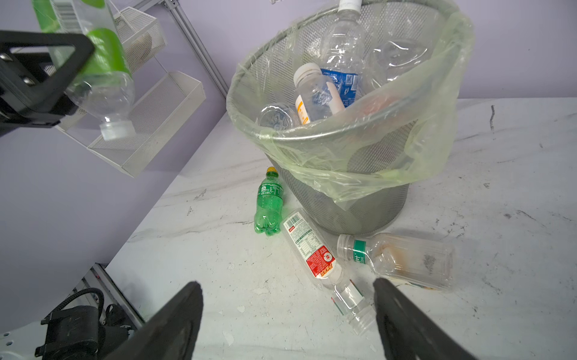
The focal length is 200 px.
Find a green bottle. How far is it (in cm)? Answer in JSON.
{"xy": [269, 198], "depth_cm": 44.6}
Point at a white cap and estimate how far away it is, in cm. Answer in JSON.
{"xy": [309, 68], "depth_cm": 27.3}
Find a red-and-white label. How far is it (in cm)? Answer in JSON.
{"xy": [319, 259], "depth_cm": 32.7}
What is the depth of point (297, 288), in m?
0.373
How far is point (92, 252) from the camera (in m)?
0.609
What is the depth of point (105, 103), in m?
0.217
